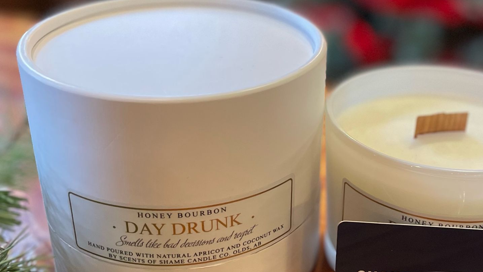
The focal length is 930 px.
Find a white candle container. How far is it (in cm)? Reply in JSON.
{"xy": [178, 154], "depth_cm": 35.2}
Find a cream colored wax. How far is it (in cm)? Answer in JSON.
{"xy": [441, 160], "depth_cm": 40.2}
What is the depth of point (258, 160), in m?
0.37
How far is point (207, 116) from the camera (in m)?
0.35
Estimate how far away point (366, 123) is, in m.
0.44
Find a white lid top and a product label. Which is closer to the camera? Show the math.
White lid top: pixel (173, 46), depth ≈ 40.6 cm
Product label: pixel (183, 228), depth ≈ 36.6 cm
Depths: 36.6 < 40.6
Closer to the camera: product label
